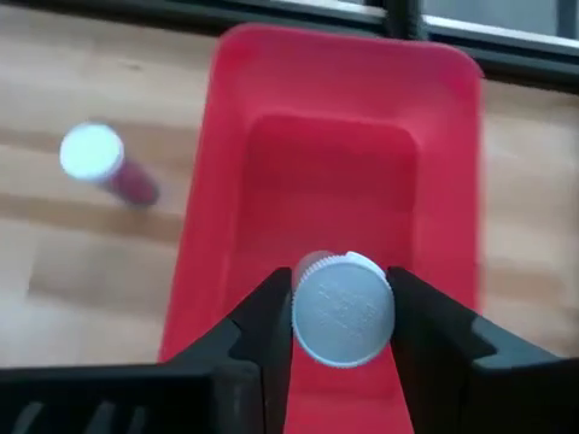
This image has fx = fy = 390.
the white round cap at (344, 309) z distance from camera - 3.5 in
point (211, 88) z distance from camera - 7.6 in
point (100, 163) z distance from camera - 6.9 in
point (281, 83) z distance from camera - 8.8 in
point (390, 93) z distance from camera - 8.8 in
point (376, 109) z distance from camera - 9.3 in
